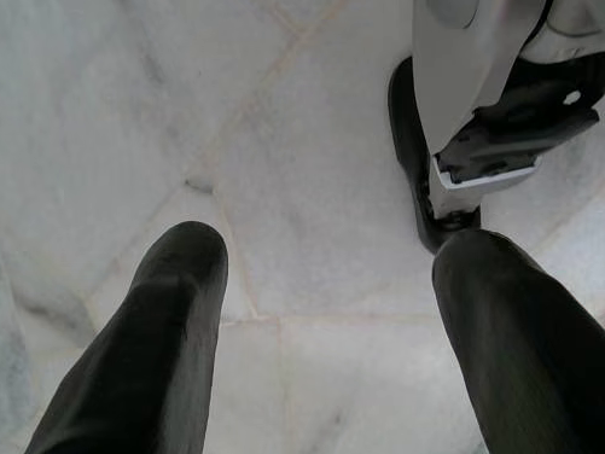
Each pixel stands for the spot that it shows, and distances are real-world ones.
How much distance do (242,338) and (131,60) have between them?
1.080ft

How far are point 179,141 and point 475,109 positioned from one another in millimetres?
387

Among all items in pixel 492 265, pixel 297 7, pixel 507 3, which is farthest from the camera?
pixel 297 7

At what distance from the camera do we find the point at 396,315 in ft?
1.782

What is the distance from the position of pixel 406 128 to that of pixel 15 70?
0.430 m

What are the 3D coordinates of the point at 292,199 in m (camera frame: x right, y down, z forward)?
(-0.011, -0.029, 0.533)

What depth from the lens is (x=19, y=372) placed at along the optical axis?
614 mm

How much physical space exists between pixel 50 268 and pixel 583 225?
59.7 centimetres

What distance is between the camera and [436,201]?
1.396 feet

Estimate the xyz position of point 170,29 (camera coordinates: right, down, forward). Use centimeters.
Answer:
(-13.7, -20.5, 51.3)

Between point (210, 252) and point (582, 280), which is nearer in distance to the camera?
point (210, 252)

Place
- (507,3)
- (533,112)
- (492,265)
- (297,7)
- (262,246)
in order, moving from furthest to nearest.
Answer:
(262,246)
(297,7)
(533,112)
(507,3)
(492,265)

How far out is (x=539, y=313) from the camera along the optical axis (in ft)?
0.235

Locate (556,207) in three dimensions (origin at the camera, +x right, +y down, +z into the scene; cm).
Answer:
(26.1, -2.0, 50.8)

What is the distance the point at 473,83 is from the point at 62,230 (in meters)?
0.515

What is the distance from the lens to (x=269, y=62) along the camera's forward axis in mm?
508

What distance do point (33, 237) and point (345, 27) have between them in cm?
42.7

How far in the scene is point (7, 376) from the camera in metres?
0.618

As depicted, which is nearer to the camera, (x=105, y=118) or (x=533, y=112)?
(x=533, y=112)

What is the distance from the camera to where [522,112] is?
22.0cm

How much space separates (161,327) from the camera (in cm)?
6.5

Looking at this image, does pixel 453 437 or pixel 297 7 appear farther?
pixel 453 437

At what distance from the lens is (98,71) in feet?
1.743
